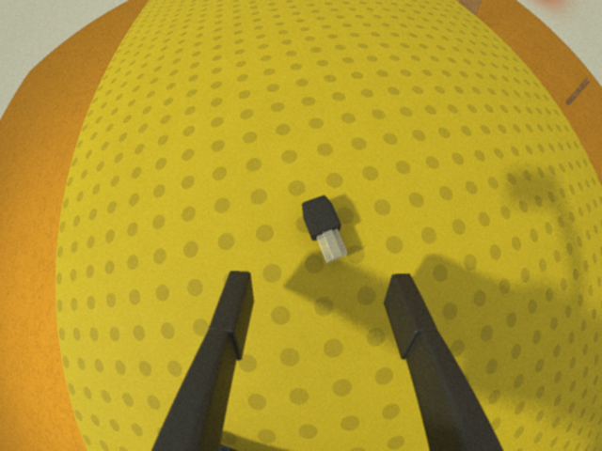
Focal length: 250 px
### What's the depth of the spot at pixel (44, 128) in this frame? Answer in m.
That's 1.238 meters.

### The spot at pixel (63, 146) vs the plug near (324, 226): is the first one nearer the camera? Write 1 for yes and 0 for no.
0

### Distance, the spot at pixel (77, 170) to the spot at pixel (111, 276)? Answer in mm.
It's about 131 millimeters.

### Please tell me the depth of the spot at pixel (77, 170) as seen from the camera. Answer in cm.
It's about 17.9 centimeters away.

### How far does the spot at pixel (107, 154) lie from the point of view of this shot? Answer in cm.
Roughly 18.0 centimeters.

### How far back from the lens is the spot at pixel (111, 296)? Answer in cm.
Depth: 14.0 centimeters.

